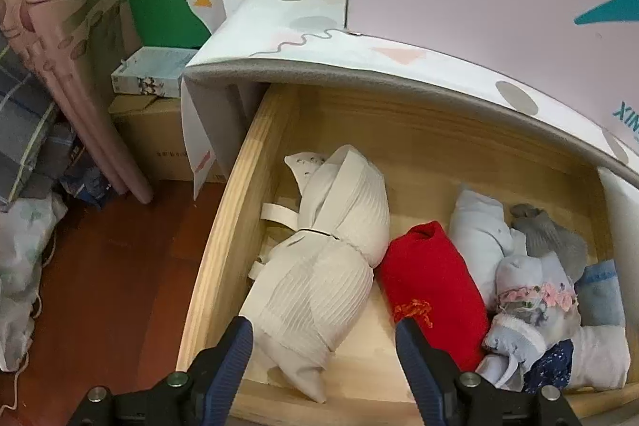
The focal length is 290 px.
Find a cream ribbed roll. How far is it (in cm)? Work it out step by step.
Location: (327, 257)
Edge pixels: (272, 248), (370, 289)
Apparent size = √((370 − 272)² + (289 − 248)²) = 106 px
Real size ≈ 6.8 cm
Distance from the camera = focal length × real size ÷ apparent size = 290 × 6.8 ÷ 106 = 18.6 cm
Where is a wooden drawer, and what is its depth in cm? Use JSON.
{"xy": [214, 247], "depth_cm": 16.7}
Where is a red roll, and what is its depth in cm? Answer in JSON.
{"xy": [431, 289], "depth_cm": 18.2}
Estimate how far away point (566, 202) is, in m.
0.278
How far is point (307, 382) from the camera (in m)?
0.154
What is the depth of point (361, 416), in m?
0.132
